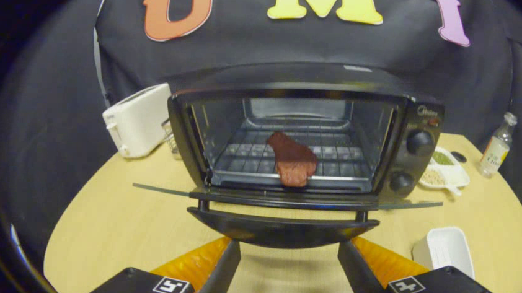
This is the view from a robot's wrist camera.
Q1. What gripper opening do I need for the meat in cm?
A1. About 5.6 cm across.

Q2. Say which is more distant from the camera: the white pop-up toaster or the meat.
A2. It's the white pop-up toaster.

